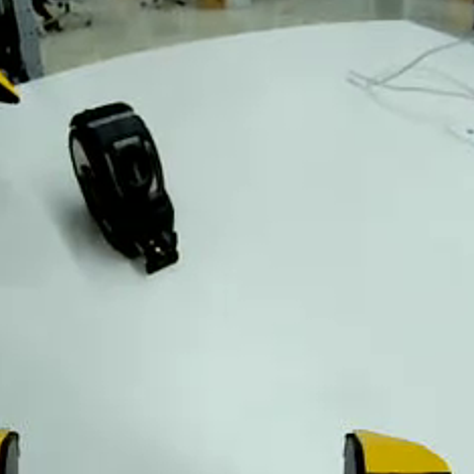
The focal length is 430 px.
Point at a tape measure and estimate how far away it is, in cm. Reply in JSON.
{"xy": [110, 142], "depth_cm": 26.5}
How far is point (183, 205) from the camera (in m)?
0.330
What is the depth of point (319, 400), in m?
0.188
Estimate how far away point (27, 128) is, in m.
0.481
